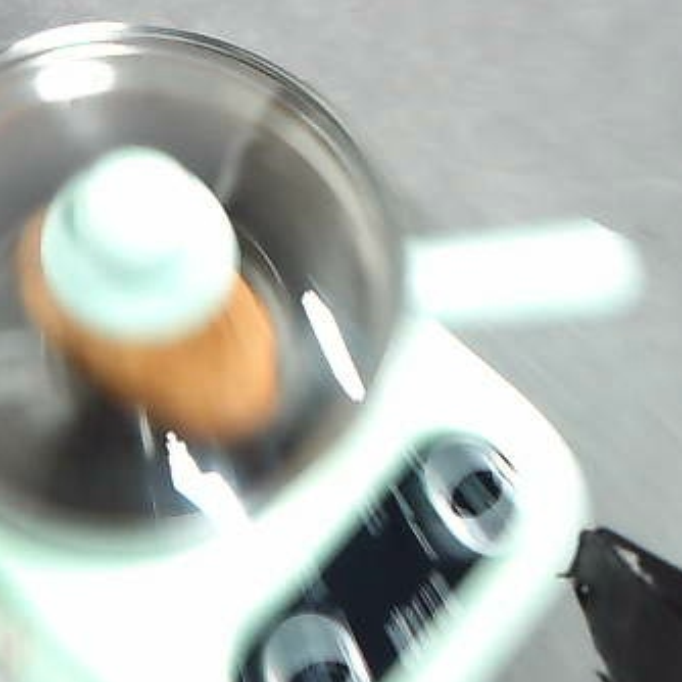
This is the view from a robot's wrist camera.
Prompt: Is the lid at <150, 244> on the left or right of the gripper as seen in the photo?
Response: Left

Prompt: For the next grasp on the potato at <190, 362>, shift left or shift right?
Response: Left

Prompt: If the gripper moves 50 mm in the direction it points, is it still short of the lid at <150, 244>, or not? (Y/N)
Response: Y

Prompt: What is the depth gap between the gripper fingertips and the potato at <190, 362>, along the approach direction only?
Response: 13.6 cm

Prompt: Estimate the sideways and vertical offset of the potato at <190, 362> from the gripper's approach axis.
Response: 1.4 cm to the left and 2.6 cm down

